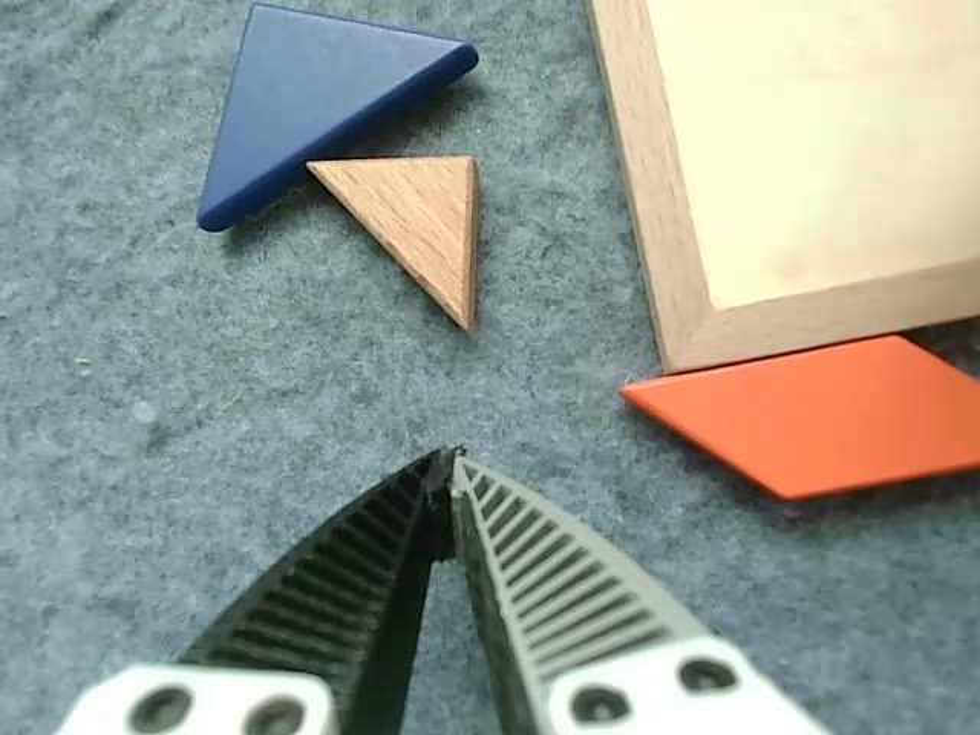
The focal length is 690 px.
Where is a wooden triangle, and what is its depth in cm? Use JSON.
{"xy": [414, 202], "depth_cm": 13.3}
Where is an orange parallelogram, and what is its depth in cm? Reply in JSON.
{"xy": [873, 412], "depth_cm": 11.8}
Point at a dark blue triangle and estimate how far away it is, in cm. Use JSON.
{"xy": [317, 80], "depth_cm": 13.7}
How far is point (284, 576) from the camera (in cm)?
9.5
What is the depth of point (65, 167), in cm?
15.5
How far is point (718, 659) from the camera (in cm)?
7.6
